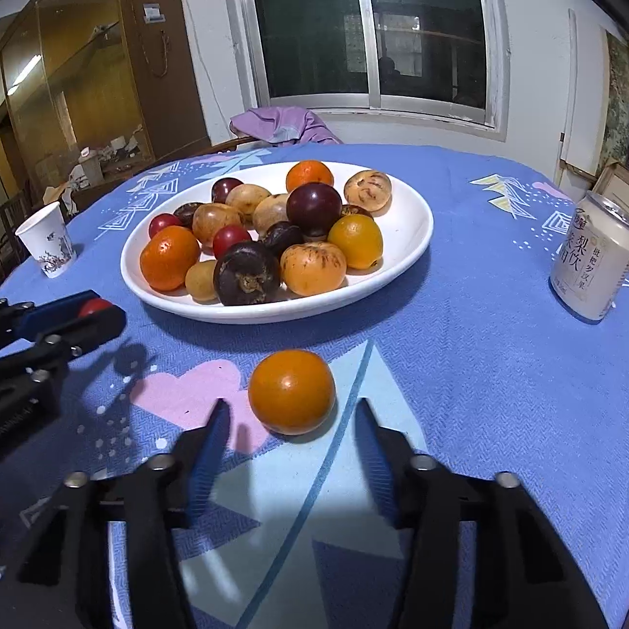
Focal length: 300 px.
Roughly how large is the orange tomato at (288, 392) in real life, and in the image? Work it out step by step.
Physical size ≈ 3.8 cm
Endpoints: (248, 400), (335, 385)
Apparent size = √((335 − 248)² + (400 − 385)²) = 88 px
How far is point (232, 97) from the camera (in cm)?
107.2
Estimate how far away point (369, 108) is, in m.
1.050
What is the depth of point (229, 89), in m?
1.037
